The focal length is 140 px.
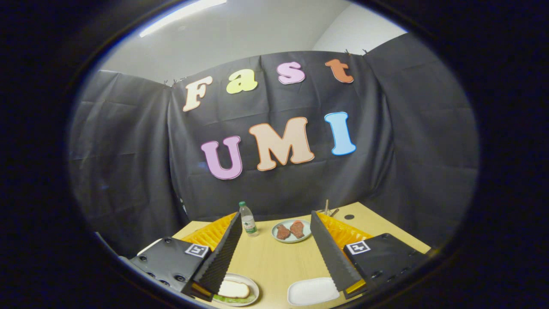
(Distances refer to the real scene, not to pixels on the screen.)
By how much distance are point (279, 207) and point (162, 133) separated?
3.729 feet

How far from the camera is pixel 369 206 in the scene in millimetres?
869

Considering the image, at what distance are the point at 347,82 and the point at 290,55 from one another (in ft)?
1.765

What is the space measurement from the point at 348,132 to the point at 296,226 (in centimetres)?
76.1

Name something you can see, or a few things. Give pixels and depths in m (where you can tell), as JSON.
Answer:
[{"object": "clear water bottle", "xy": [248, 219]}, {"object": "round plate", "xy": [253, 286]}, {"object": "pale bluish plate", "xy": [291, 238], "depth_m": 0.579}, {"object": "white rectangular tray", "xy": [311, 292]}]

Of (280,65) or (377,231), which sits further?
(280,65)

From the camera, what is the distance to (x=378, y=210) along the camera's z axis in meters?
0.846

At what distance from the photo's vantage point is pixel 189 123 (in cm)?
92.2

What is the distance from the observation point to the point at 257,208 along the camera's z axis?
934 mm

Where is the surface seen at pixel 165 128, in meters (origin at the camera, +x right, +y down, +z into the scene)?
(-0.925, -0.293, 0.851)

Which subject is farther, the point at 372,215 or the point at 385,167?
the point at 385,167

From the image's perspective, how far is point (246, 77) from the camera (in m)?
0.882

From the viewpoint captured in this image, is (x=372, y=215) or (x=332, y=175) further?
(x=332, y=175)

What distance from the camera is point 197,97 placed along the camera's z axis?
3.004 feet

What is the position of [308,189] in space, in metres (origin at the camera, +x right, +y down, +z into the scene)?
(0.205, 0.226, 0.913)

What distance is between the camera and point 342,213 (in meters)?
0.751

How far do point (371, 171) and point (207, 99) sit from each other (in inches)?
54.56

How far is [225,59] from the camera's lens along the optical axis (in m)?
0.910
